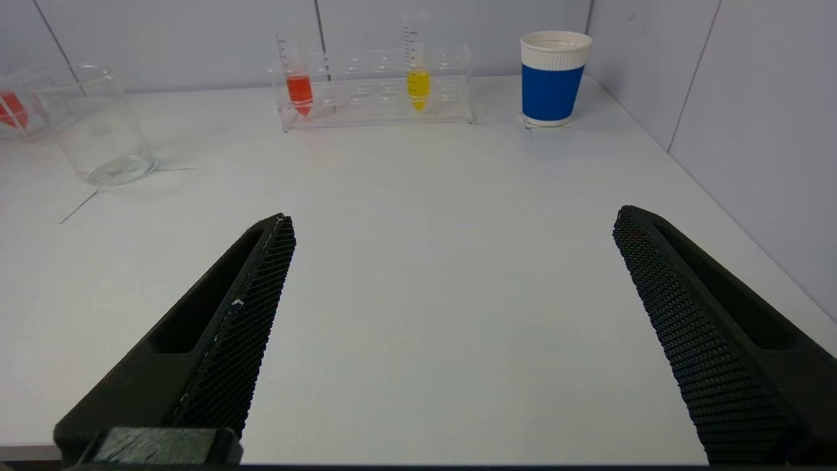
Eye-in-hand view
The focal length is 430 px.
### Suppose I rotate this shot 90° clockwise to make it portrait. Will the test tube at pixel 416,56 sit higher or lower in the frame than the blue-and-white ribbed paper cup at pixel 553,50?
higher

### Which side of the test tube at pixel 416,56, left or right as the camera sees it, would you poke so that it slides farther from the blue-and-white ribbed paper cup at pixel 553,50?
right

